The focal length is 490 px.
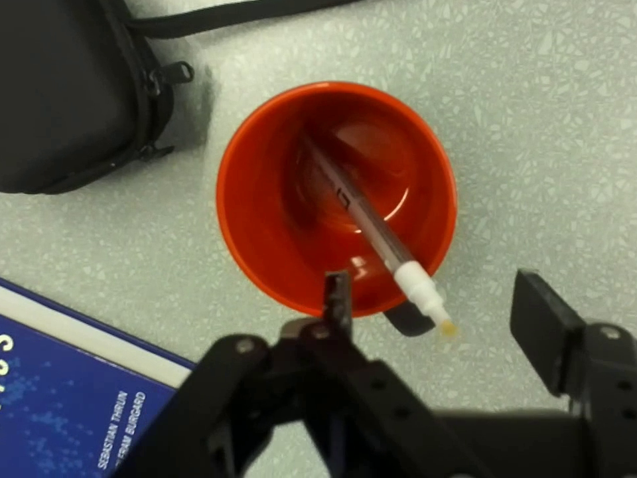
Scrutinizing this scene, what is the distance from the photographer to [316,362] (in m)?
0.112

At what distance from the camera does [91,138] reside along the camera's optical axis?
0.220m

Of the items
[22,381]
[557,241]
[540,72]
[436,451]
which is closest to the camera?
[436,451]

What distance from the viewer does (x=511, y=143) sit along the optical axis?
24.0 centimetres

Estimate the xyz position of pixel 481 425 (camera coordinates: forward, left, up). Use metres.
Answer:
(0.092, -0.031, -0.036)

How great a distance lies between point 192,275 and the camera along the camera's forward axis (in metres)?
0.294

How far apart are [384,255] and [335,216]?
0.081 meters

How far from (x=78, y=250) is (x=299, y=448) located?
18.5cm

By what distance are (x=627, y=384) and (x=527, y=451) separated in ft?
0.085

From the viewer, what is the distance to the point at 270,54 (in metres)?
0.249

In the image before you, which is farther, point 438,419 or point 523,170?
point 523,170

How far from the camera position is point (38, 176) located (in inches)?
9.24

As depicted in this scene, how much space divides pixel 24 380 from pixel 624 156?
1.145 feet

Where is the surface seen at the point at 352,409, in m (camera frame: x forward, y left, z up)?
(0.091, -0.006, -0.032)

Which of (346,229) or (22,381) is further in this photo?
(22,381)

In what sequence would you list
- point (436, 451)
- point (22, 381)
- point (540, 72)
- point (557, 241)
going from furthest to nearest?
point (22, 381), point (557, 241), point (540, 72), point (436, 451)

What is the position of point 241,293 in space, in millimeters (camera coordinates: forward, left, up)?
(291, 45, -32)

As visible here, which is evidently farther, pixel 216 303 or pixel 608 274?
pixel 216 303

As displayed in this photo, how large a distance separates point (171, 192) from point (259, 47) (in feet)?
0.310

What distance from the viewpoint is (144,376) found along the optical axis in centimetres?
27.9

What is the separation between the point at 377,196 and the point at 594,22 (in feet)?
0.417

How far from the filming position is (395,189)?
0.248 m

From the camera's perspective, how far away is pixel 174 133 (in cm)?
27.0
